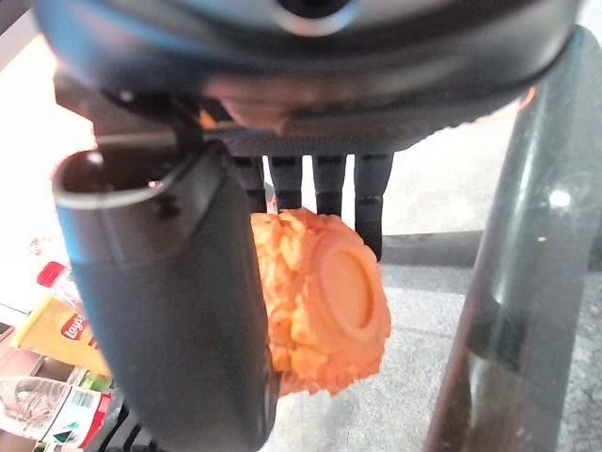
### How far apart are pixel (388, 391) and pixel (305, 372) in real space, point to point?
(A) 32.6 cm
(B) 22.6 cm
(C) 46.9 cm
(C)

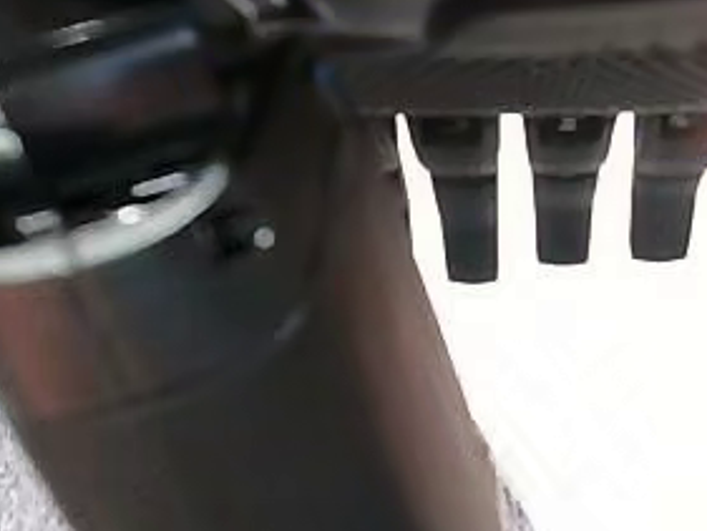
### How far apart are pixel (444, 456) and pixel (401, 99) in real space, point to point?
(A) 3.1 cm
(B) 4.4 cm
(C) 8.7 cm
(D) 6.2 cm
(A)

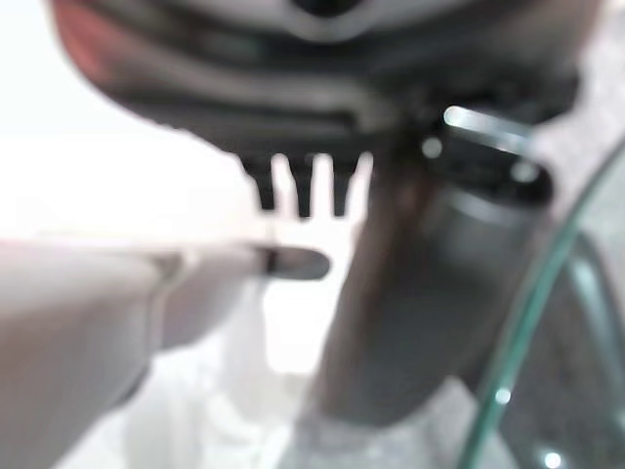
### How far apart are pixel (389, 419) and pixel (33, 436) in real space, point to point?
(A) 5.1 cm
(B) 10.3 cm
(B)

